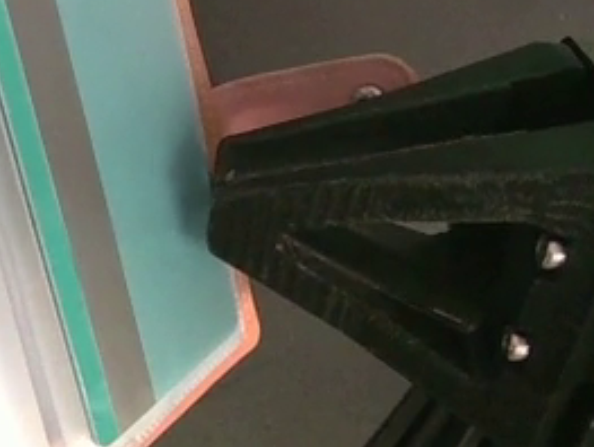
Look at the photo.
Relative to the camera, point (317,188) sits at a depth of 7 inches.
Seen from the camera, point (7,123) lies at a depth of 6 inches.
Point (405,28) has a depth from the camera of 13 inches.
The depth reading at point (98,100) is 6 inches.
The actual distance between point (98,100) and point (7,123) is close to 1 inch.
